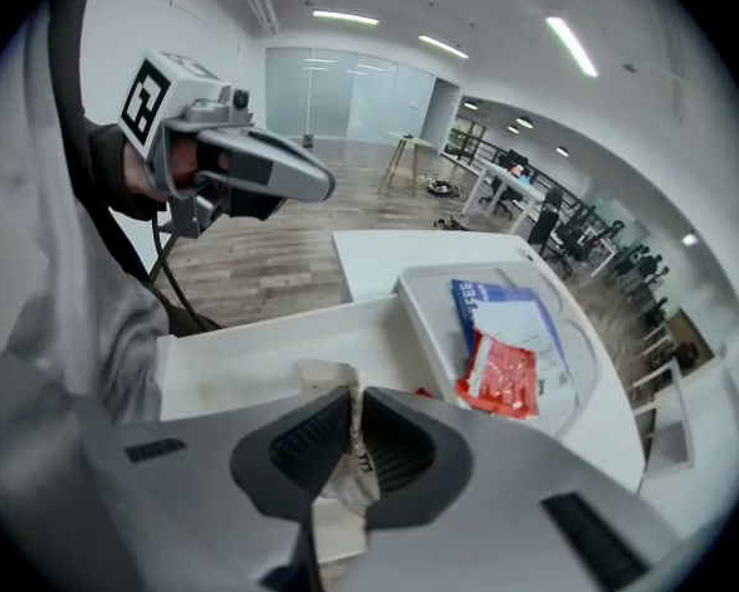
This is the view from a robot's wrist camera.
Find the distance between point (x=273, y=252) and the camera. The camera is 130.2cm from point (x=273, y=252).
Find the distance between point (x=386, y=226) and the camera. The camera is 178.6cm from point (x=386, y=226).
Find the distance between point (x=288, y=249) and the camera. The camera is 135.0cm from point (x=288, y=249).
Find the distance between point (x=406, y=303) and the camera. The camera is 15.4cm from point (x=406, y=303).
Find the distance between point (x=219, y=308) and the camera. The camera is 95.4cm from point (x=219, y=308).
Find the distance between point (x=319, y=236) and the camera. The camera is 150.3cm from point (x=319, y=236).
